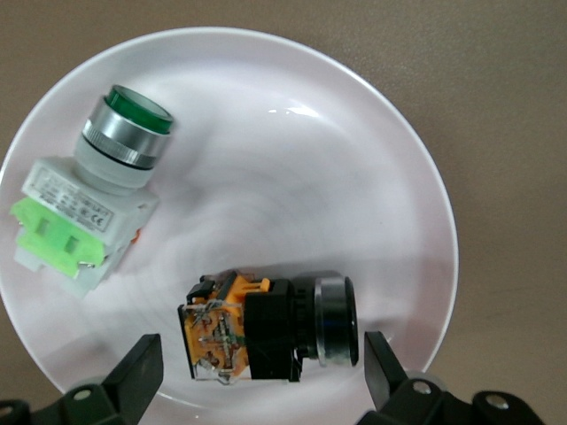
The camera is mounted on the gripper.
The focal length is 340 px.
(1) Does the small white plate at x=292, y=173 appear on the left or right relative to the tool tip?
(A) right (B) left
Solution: A
